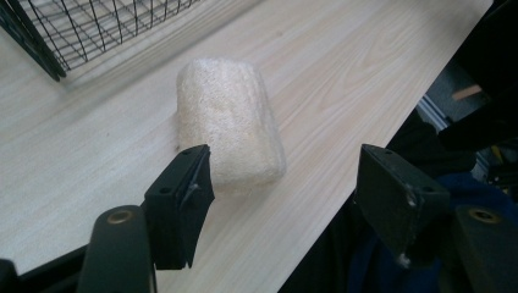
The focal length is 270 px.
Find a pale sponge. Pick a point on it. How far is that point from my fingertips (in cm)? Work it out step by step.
Where the fingertips would meet: pixel (281, 164), depth: about 11.4 cm
Pale sponge: pixel (225, 117), depth: about 14.7 cm
Ahead = object depth - fingertip depth = 14.7 - 11.4 = 3.3 cm
Right of the fingertips: about -2.8 cm
Down from the fingertips: about -2.3 cm
Straight-line distance = sqrt(ahead^2 + right^2 + down^2) = sqrt(3.3^2 + (-2.8)^2 + (-2.3)^2) = 4.9 cm
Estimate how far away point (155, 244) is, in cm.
7.1
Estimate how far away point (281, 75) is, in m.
0.242
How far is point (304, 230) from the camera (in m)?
0.209
